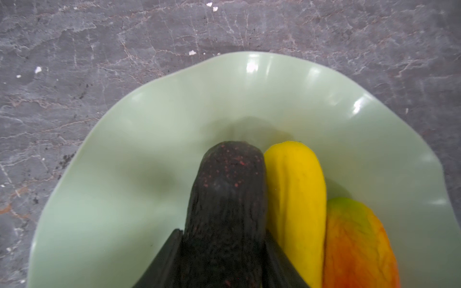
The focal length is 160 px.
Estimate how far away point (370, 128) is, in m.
0.100
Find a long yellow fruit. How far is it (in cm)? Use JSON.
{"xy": [296, 188], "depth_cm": 9.0}
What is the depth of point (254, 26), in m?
0.164
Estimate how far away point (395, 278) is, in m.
0.082
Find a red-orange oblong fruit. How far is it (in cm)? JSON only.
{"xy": [360, 262], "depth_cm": 8.5}
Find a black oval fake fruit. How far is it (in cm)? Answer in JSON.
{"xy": [224, 230], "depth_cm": 7.0}
